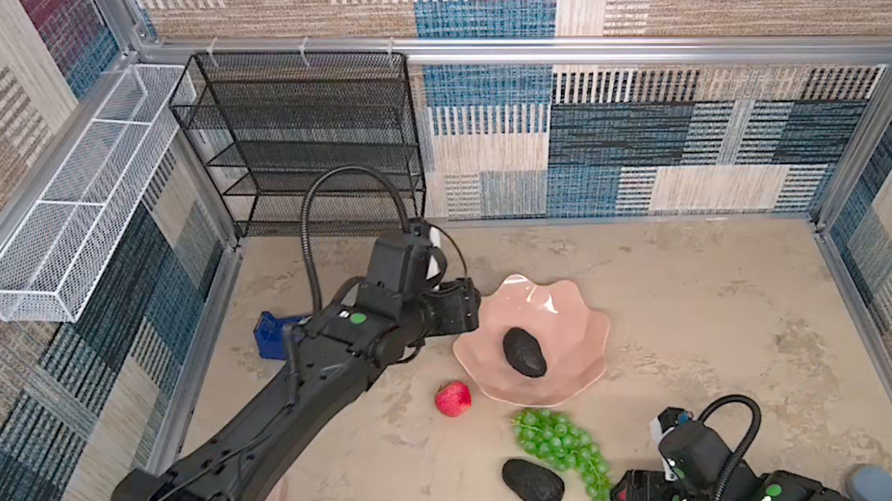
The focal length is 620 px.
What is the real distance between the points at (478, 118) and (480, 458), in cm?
58.0
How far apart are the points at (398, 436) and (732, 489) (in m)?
0.499
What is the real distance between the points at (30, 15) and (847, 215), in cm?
133.6
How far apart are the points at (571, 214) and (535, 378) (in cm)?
42.2
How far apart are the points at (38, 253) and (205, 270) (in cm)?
46.0
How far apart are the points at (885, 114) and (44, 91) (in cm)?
126.5
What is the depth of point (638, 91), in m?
1.062
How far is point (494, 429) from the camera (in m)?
0.952
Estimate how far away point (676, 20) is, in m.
0.957
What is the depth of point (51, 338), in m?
0.784
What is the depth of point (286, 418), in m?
0.502
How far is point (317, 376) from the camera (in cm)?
54.0
